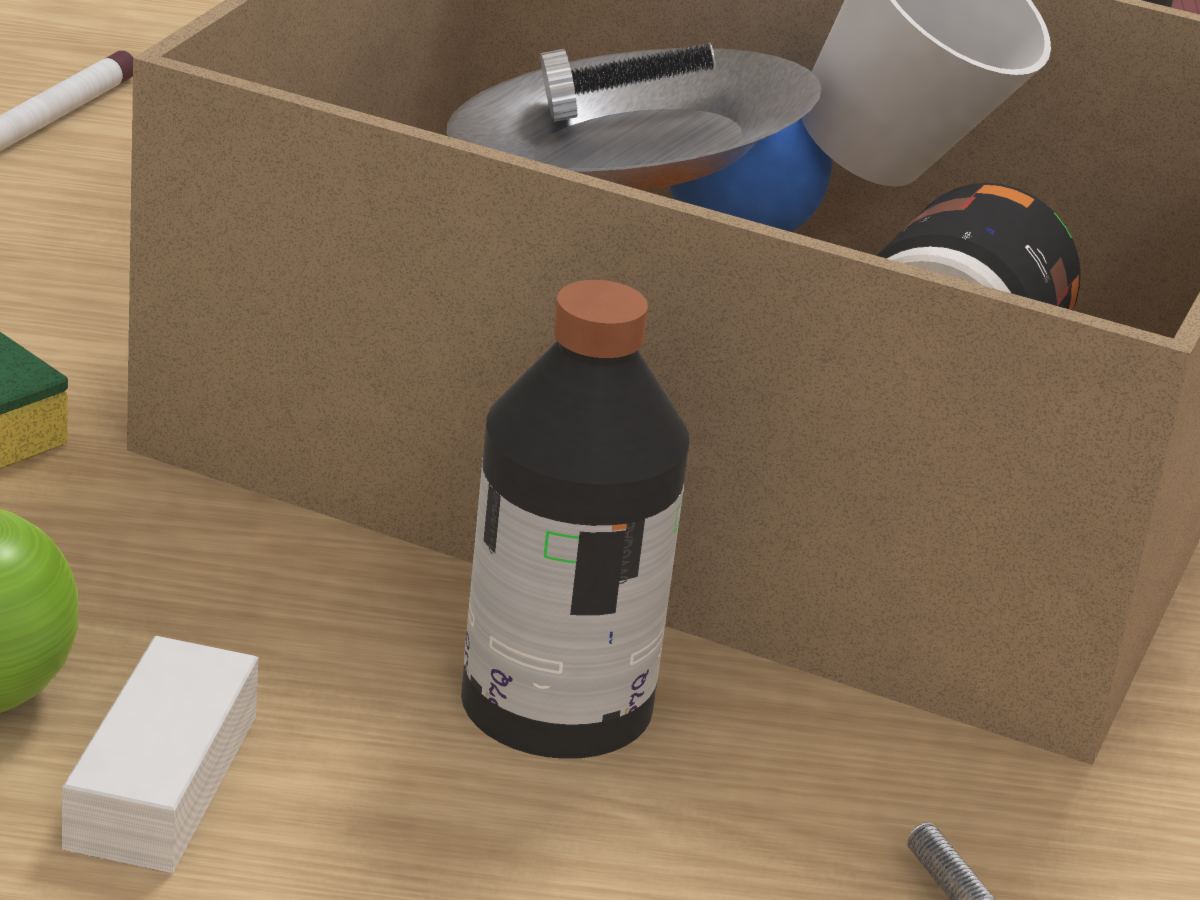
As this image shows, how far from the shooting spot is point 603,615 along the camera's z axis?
966 millimetres

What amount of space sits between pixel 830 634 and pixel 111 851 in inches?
10.94

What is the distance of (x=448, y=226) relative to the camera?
102.9 centimetres

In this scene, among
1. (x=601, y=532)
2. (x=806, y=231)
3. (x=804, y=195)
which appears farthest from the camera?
(x=806, y=231)

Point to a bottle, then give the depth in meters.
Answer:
(575, 537), 0.948 meters

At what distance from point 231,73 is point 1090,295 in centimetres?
40.1

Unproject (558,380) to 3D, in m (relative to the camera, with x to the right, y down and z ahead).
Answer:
(-0.014, -0.023, 0.942)

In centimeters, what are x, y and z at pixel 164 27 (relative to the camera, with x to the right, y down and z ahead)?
(-22.9, -22.2, 149.8)

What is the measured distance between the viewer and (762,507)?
103.0cm

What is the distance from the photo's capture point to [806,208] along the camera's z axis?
3.943 ft

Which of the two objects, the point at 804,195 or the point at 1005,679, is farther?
the point at 804,195

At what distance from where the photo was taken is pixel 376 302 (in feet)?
3.47

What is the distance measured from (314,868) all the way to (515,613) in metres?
0.11

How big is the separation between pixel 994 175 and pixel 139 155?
395mm

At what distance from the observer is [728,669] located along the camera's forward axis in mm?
1051

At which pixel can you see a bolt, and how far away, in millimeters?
[945,864], 941 millimeters

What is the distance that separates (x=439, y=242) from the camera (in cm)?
103.4

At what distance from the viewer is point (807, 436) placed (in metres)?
1.01

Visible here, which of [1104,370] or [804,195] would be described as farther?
[804,195]
